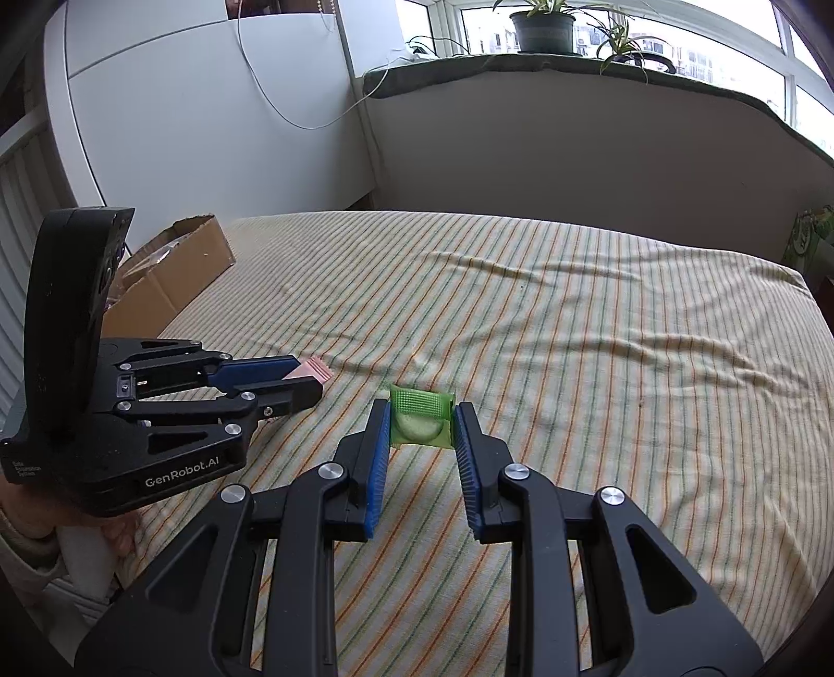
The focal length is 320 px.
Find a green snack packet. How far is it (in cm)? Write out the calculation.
Position in the image: (421, 421)
Edges: (421, 444), (422, 390)
Span in the image = sqrt((422 - 421)**2 + (444 - 390)**2) = 54 px
True span ~ 2.1 cm
Depth = focal length * true span / span in the image = 320 * 2.1 / 54 = 12.4 cm
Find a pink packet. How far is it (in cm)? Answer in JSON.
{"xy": [314, 368], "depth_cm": 17.3}
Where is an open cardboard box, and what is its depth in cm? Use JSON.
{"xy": [172, 271], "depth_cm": 24.7}
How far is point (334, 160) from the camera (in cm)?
63.4
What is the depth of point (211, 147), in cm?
37.4
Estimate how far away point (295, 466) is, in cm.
13.7
